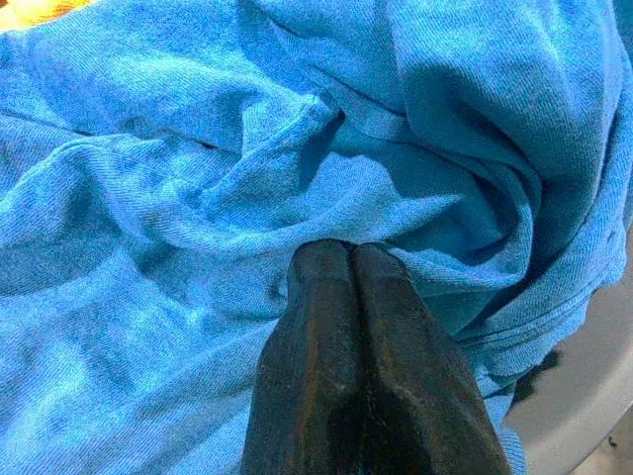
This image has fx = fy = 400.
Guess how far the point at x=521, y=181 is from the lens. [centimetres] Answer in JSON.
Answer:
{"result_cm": 8.8}
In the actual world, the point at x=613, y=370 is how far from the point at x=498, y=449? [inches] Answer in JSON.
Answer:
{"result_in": 4.8}
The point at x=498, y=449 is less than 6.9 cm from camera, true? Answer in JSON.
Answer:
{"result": true}
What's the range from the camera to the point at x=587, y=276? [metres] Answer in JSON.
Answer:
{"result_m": 0.097}
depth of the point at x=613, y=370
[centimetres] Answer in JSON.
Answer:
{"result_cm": 14.2}
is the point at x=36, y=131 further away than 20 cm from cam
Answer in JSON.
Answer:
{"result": false}
